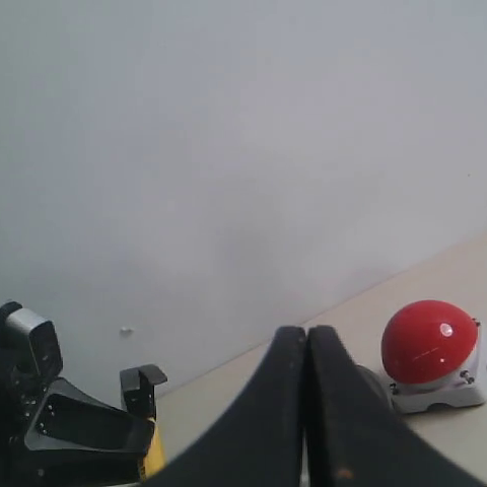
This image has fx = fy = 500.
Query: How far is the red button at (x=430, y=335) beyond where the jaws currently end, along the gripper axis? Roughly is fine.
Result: 11 in
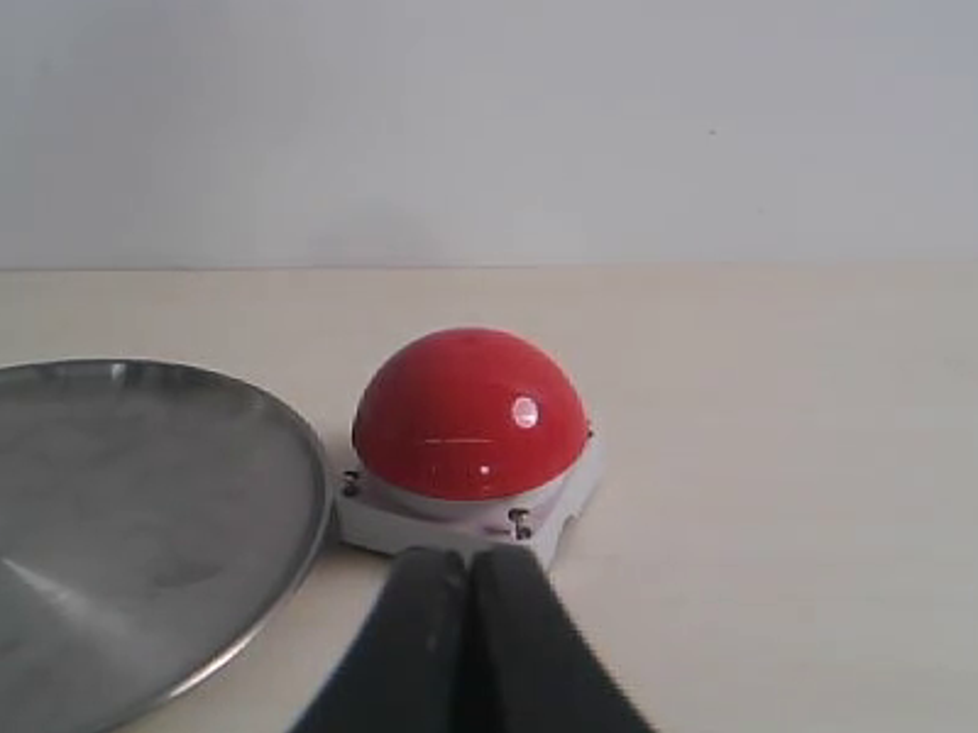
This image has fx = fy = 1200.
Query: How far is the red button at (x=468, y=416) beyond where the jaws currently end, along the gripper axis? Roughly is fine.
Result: 12 in
